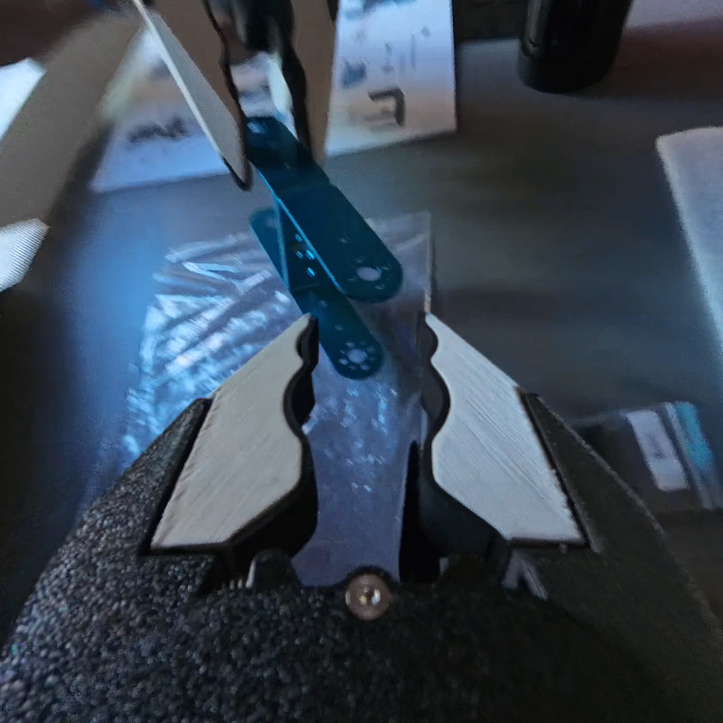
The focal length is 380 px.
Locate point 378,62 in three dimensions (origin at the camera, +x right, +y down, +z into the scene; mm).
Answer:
(14, -222, 276)

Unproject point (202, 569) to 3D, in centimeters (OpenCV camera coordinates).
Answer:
(-2.4, 3.2, 6.0)

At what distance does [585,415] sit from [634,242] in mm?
92

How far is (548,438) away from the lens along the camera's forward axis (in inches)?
3.14

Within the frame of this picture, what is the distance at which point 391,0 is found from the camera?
294mm

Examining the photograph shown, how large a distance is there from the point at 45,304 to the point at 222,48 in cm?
22.6

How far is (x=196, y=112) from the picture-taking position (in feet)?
0.509

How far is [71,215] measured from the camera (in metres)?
0.306

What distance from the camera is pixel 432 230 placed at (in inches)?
8.43

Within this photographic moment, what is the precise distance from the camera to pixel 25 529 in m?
0.211

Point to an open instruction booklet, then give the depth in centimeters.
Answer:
[390,50], 27.7 centimeters

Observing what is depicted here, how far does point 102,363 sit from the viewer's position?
9.46 inches

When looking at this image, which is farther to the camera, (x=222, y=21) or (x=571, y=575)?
(x=222, y=21)

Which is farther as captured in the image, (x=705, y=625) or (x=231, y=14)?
(x=231, y=14)

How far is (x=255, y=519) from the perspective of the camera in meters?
0.066

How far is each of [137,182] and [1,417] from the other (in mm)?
190

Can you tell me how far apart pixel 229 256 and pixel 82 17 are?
19.8cm

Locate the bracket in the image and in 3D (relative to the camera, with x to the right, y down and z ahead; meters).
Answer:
(332,245), at (-0.010, -0.042, 0.136)

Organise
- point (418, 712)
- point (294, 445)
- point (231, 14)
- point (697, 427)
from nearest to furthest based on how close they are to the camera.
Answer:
point (418, 712), point (294, 445), point (697, 427), point (231, 14)
